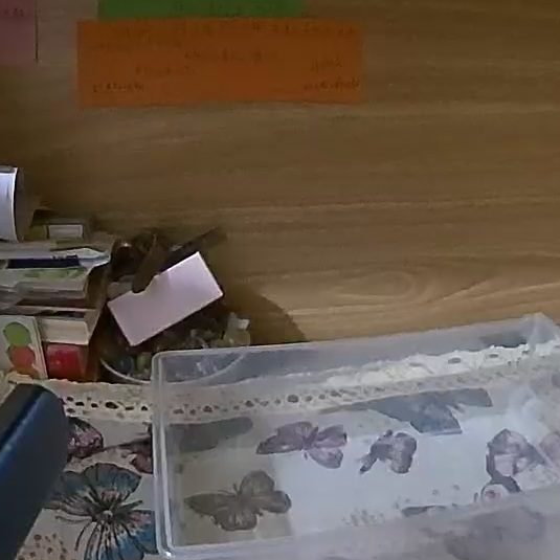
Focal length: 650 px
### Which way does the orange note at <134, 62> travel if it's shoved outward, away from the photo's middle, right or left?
left

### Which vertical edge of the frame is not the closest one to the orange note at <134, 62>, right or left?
right

